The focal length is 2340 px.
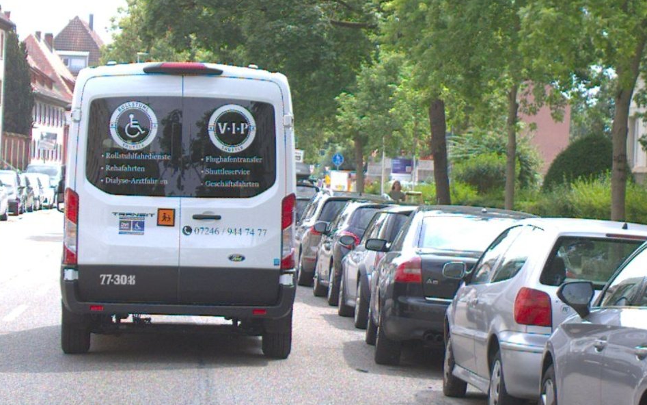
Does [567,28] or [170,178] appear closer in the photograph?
[170,178]

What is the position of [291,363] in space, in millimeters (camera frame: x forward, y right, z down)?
(19864, -274, 1355)

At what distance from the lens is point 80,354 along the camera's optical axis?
2107 cm

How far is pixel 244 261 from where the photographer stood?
18.9 m

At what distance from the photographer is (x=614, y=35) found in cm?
3332

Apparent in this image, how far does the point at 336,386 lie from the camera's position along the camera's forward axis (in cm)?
1826

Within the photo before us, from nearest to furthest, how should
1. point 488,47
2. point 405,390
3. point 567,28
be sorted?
point 405,390 → point 567,28 → point 488,47

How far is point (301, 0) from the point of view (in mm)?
58161

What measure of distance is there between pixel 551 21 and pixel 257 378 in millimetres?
16337

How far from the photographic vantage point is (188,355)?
68.7 ft

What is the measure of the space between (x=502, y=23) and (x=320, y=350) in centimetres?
1662

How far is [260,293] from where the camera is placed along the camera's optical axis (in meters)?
19.0

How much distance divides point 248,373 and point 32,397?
2794 mm

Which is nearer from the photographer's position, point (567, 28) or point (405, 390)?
point (405, 390)

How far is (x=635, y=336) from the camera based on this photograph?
11449 millimetres

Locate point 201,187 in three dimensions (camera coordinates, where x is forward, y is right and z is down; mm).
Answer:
(18917, -988, -125)

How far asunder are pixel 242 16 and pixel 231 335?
44.2 meters

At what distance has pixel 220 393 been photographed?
56.5 ft

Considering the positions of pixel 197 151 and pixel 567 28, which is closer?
pixel 197 151

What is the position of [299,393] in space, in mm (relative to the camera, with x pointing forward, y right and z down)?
(17372, -179, 1408)

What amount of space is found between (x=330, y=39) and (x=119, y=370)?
39.2m

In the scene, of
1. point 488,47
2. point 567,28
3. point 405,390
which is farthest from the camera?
point 488,47

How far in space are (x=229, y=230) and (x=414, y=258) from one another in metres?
2.94
